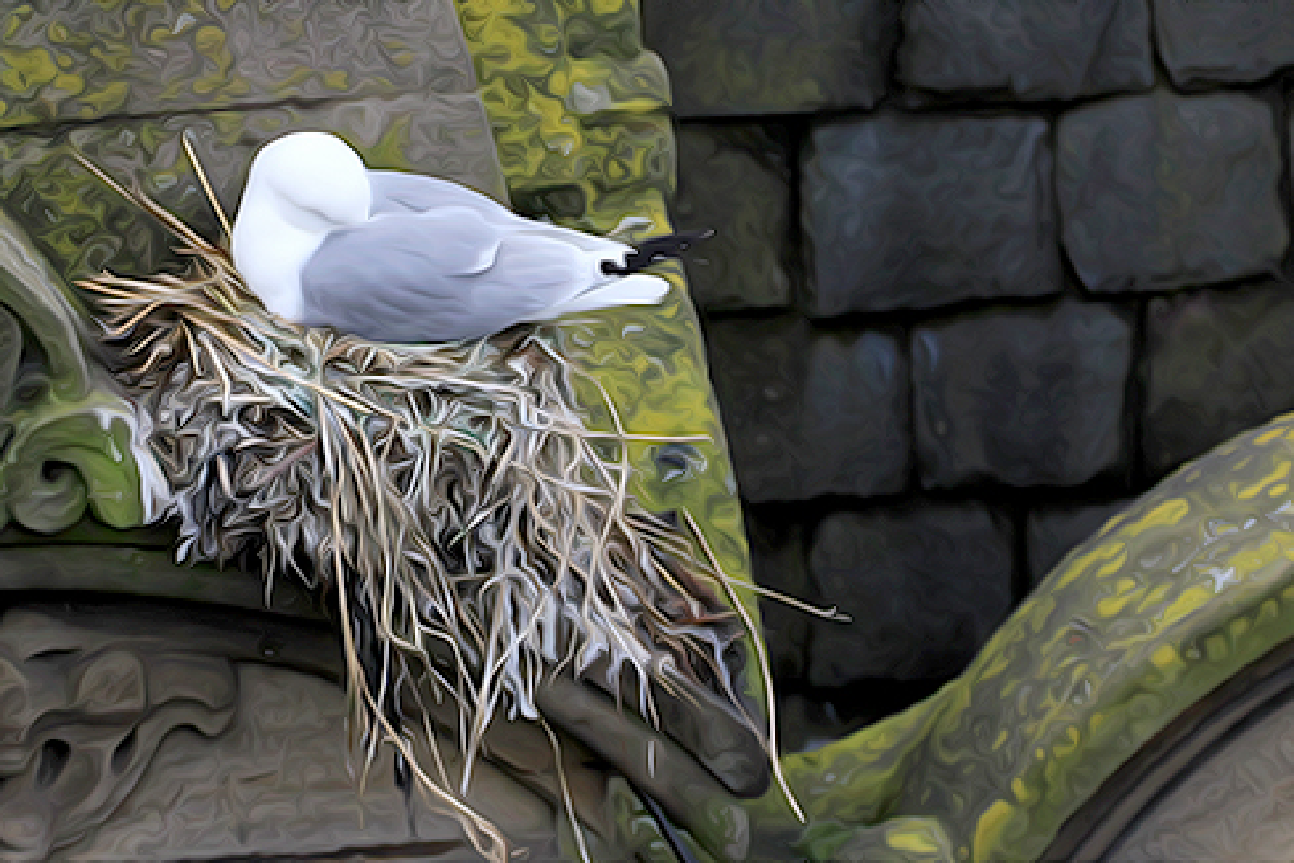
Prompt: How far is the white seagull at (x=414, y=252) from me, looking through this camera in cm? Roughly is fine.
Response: 142 cm

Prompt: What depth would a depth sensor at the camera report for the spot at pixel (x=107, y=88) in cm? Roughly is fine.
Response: 158 cm

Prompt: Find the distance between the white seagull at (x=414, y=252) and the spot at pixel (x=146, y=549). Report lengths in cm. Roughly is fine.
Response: 28 cm

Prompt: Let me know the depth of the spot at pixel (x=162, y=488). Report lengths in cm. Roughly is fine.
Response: 142 cm

